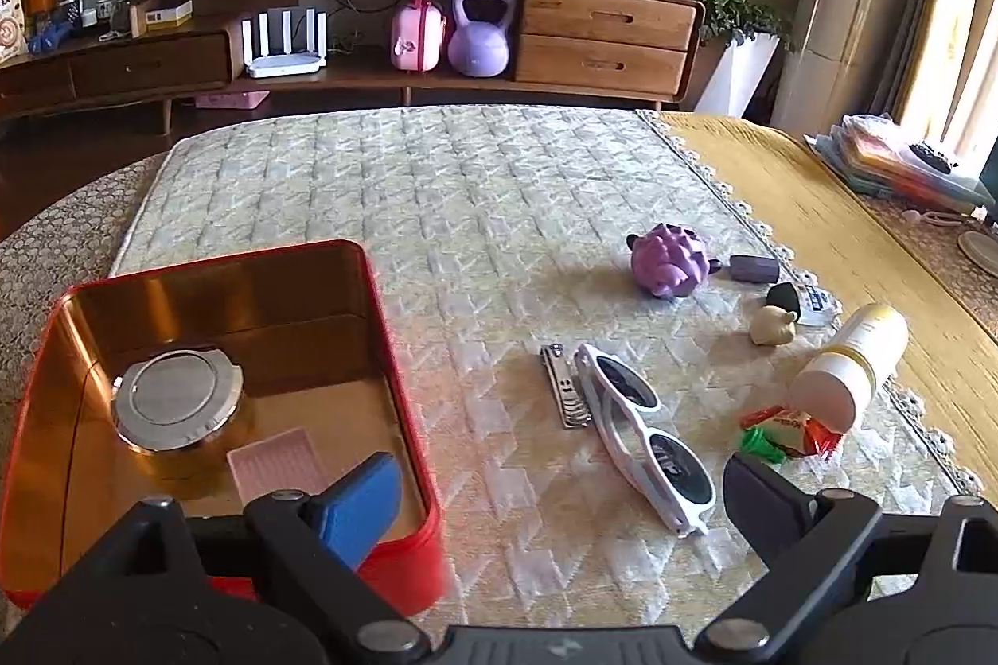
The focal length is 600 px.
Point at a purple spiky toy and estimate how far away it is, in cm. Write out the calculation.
Pixel: (669, 257)
Edges: (636, 282), (699, 235)
Span in the image = sqrt((699 - 636)**2 + (282 - 235)**2) = 79 px
True span ~ 5.2 cm
Depth = focal length * true span / span in the image = 600 * 5.2 / 79 = 39.5 cm
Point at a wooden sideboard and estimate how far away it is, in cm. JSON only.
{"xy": [598, 34], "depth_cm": 154.9}
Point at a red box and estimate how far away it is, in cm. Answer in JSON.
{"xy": [315, 357], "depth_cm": 30.8}
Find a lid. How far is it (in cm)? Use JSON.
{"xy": [173, 397], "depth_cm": 24.0}
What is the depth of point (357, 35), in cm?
169.0
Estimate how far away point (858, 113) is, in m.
1.700
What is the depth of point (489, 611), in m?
0.225
